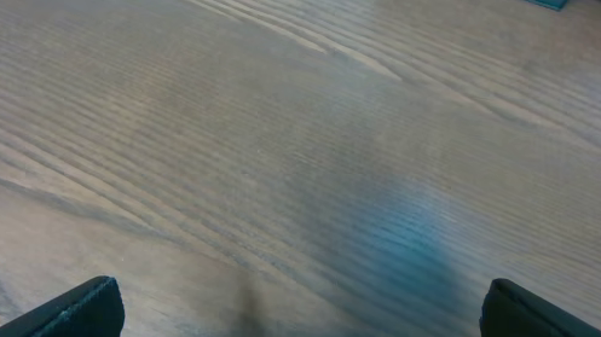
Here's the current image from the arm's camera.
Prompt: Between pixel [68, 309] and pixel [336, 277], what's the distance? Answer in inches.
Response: Pixel [68, 309] and pixel [336, 277] are 5.9 in apart.

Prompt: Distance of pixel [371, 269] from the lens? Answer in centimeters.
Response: Seen from the camera, pixel [371, 269] lies at a depth of 21.4 cm.

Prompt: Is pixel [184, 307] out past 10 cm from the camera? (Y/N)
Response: Y

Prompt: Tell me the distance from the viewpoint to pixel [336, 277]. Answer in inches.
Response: In this image, the depth of pixel [336, 277] is roughly 8.2 in.

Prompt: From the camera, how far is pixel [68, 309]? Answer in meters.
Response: Relative to the camera, pixel [68, 309] sits at a depth of 0.076 m.

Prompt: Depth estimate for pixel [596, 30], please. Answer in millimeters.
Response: In this image, the depth of pixel [596, 30] is roughly 376 mm.

